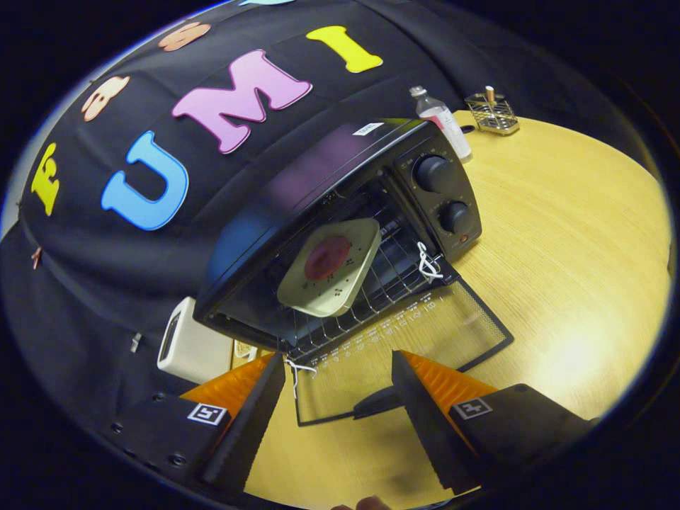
Quick sanity check: the toaster oven at <327, 212> more than 10 centimetres out from the camera? Reply YES or NO. Answer: YES
Of the open door at <445, 334> and the surface at <466, 399>, which is a longer way from the camera? Answer: open door at <445, 334>
The surface at <183, 316> is it farther from camera than the surface at <382, 404>? Reply YES or NO. Answer: YES
What's the range from the camera to the surface at <508, 224> in cm? Just the number. Answer: 25.5
Estimate the distance between the camera and the surface at <294, 212>. (Unit: cm) Just the number. Answer: 19.3
Let me know the depth of the surface at <383, 373>. (Unit: cm) Just the number. Answer: 24.4
Distance between the toaster oven at <327, 212> and the open door at <445, 334> please
(Unit: cm) Just the number. Answer: 19.8
